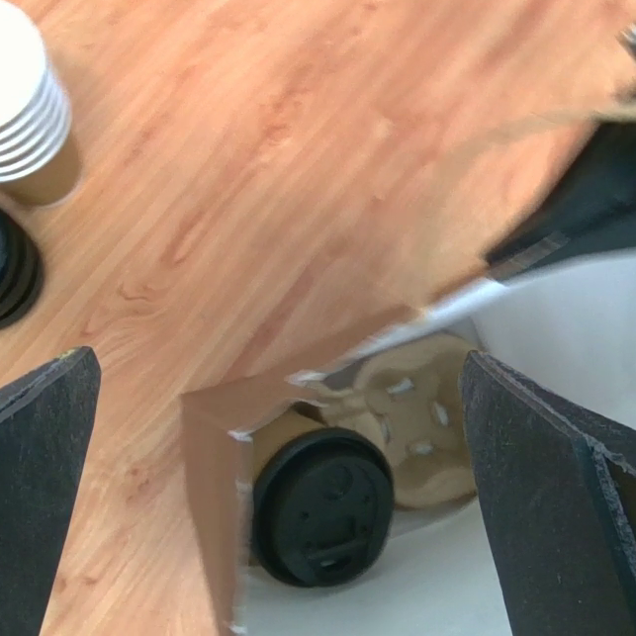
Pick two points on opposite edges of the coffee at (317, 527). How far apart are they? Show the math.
Physical size ≈ 8.5 cm
Opposite edges: (307, 586), (335, 426)
Size in the image = sqrt((335 - 307)^2 + (586 - 426)^2) = 162 px
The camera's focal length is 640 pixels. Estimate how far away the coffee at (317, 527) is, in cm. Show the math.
Depth = focal length * physical size / size in the image = 640 * 8.5 / 162 = 33.6 cm
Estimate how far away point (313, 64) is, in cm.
54.7
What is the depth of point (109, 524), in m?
0.455
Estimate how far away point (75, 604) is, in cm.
44.2
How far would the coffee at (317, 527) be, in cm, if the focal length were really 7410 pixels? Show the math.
Depth = focal length * physical size / size in the image = 7410 * 8.5 / 162 = 388.8 cm
